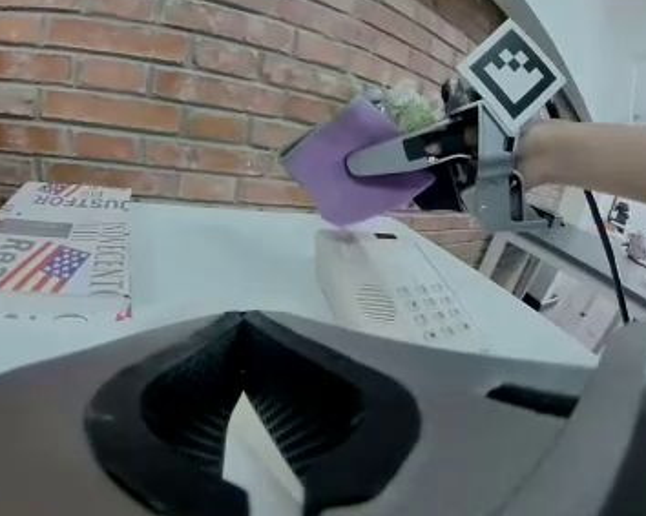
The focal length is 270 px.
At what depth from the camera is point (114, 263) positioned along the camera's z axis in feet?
0.715

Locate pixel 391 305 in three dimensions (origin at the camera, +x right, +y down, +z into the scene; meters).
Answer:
(0.071, 0.050, 0.304)

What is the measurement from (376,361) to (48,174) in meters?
0.518

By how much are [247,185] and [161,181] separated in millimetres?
165

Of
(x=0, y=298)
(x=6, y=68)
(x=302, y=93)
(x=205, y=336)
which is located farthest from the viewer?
(x=302, y=93)

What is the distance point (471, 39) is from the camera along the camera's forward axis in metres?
0.645

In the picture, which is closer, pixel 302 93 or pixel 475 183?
pixel 475 183

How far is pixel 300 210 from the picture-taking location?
60.2 centimetres

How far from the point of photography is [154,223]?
0.365 metres

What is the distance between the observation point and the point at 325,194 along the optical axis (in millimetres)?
300

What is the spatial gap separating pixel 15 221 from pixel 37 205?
0.051 meters

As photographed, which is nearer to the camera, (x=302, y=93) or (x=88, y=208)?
(x=88, y=208)

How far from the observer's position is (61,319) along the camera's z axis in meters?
0.177

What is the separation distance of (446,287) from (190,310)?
0.989 ft

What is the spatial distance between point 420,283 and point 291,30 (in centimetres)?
45.6

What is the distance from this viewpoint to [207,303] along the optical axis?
0.917 ft

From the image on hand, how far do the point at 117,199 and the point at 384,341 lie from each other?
0.389 m

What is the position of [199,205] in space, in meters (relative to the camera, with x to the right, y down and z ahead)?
(-0.225, -0.092, 0.470)

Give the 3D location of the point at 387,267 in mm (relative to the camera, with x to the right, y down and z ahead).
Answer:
(78, 12, 350)

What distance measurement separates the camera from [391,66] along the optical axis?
1.769ft

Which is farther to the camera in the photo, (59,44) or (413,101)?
(413,101)

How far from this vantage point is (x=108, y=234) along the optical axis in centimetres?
24.7

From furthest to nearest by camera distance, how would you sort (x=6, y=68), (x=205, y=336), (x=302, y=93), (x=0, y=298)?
(x=302, y=93), (x=6, y=68), (x=0, y=298), (x=205, y=336)
